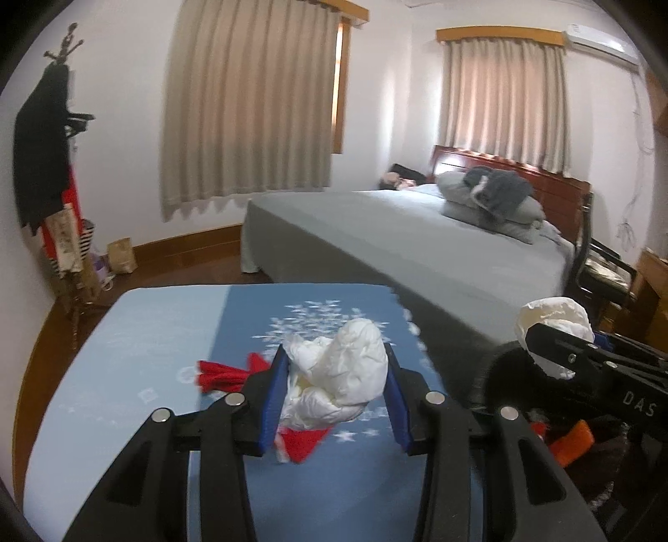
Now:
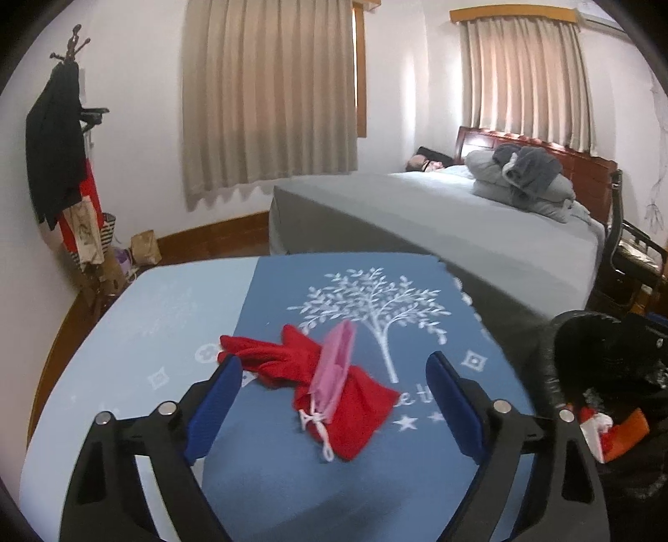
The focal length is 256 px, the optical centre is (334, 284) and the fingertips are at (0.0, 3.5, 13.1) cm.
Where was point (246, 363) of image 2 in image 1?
[219, 385]
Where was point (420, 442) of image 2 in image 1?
[356, 452]
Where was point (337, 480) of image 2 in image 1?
[290, 478]
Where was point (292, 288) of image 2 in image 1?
[258, 318]
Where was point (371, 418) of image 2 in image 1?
[317, 429]
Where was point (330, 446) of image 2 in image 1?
[284, 452]
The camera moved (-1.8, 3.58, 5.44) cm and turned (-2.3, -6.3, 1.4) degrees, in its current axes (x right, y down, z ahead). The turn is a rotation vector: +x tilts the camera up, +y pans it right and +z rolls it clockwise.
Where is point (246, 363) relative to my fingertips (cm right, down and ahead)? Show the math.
Match in image 1: (219, 385)
Lens distortion: too large to triangulate
Depth ≈ 23.4 cm
Right of the camera ≈ -8.6 cm
Down from the camera ≈ 7.8 cm
Offset = (right, down, depth) - fingertips = (-8.6, 7.8, 23.4) - (0.0, 3.5, 13.1) = (-8.6, 4.3, 10.3) cm
Between the fingers? no
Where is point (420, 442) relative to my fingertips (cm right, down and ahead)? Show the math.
Match in image 1: (356, 452)
Lens distortion: too large to triangulate
Depth ≈ 17.0 cm
Right of the camera ≈ 7.0 cm
Down from the camera ≈ 12.8 cm
Offset = (right, down, depth) - fingertips = (7.0, 12.8, 17.0) - (0.0, 3.5, 13.1) = (7.0, 9.3, 3.9) cm
Between the fingers? no
